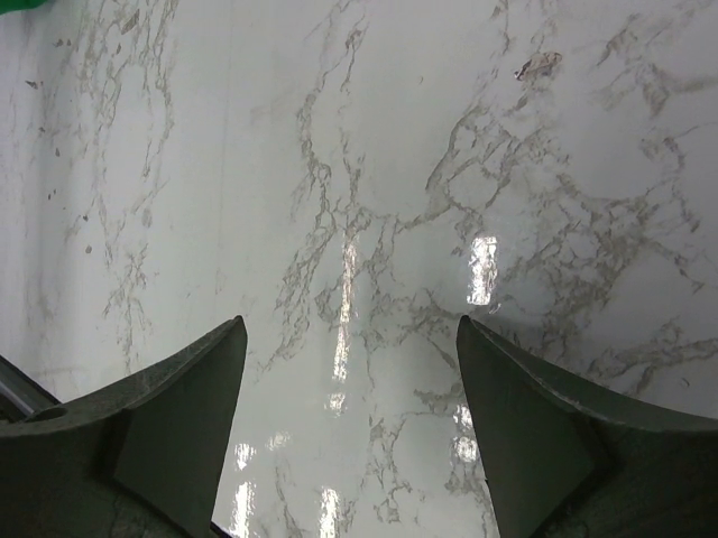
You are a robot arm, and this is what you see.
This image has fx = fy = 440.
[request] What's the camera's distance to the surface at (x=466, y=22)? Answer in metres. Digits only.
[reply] 0.151
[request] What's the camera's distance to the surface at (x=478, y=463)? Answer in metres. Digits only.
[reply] 0.151
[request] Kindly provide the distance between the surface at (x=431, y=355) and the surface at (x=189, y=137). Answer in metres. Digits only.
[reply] 0.189
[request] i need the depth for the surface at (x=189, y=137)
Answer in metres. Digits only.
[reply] 0.253
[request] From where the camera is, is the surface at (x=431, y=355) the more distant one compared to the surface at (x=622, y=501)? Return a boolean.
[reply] true
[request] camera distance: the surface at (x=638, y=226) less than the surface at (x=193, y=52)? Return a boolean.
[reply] true
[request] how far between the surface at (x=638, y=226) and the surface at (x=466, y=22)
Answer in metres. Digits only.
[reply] 0.089
